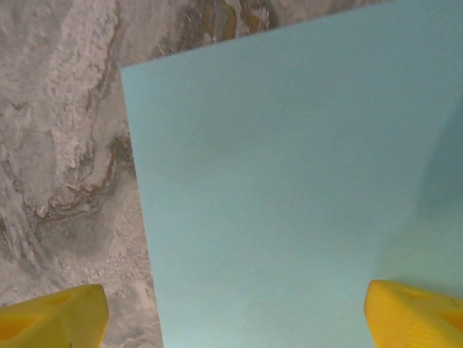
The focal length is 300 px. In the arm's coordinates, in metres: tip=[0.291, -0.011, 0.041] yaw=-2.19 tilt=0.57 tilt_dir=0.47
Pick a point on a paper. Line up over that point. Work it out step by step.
Paper: pixel (305, 152)
Spot straight below the gripper: (272, 260)
Offset right in the picture ≈ 0.014 m
Offset up in the picture ≈ 0.043 m
Picture right, in the arm's axes = (cos(yaw), sin(yaw)) = (cos(-2.19), sin(-2.19)) = (-0.580, -0.814)
Picture up, in the arm's axes = (-sin(yaw), cos(yaw)) = (0.814, -0.580)
Move = offset right * picture right + offset up * picture up = 0.014 * (-0.580, -0.814) + 0.043 * (0.814, -0.580) = (0.027, -0.036) m
Goal = tip + move = (0.291, -0.011) + (0.027, -0.036) = (0.318, -0.047) m
Length of the move = sqrt(0.027^2 + (-0.036)^2) = 0.045 m
Lined up to begin with (within 0.02 m)? 0.045 >= 0.02, so no
